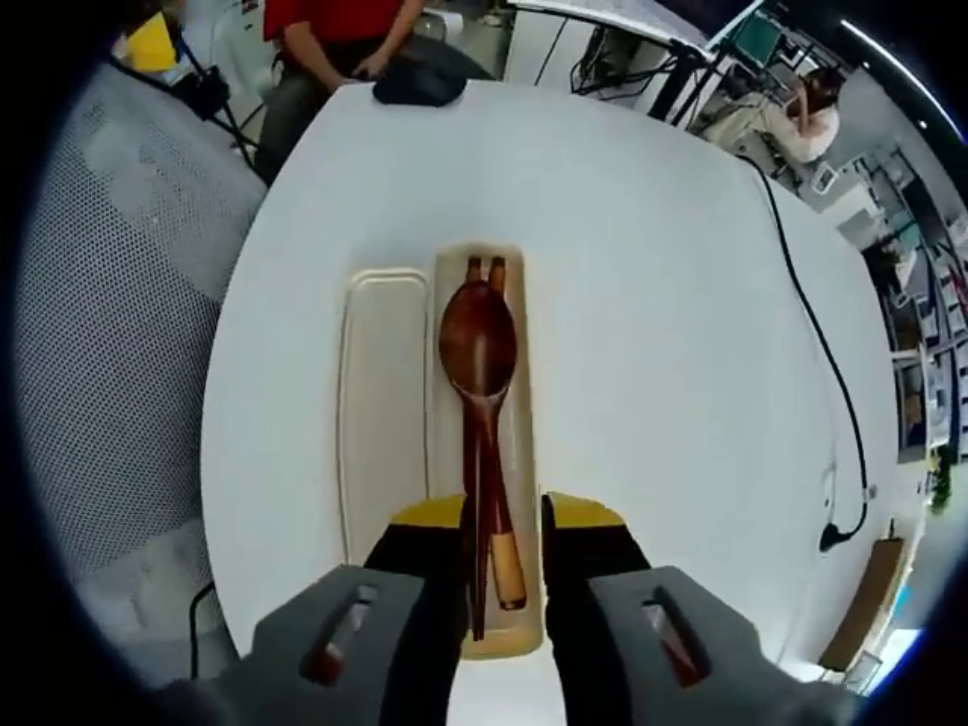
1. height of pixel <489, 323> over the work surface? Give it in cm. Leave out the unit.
3
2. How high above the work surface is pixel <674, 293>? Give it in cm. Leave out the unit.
0
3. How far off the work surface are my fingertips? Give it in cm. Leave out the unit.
4
